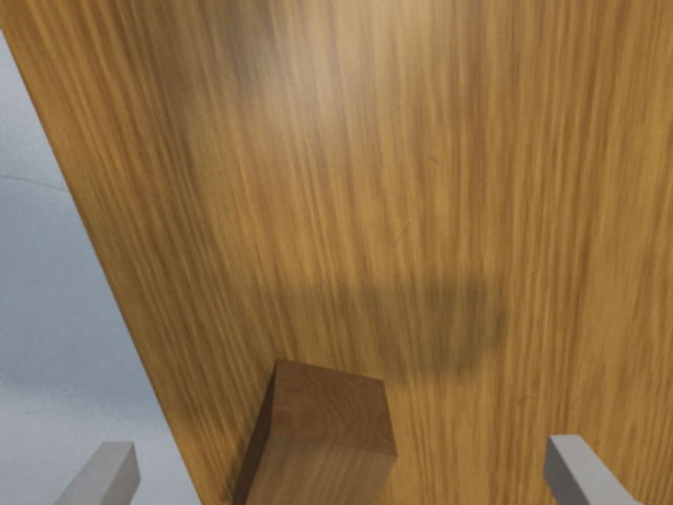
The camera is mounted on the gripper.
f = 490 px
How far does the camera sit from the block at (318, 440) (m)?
0.135 m.
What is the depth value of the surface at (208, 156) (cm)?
12.8 cm.
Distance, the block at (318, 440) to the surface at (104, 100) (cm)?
10.4 cm.
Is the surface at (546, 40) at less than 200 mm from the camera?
Yep.
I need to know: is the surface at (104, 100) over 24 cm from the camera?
Nope.
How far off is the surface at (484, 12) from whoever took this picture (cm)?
11.5 cm.
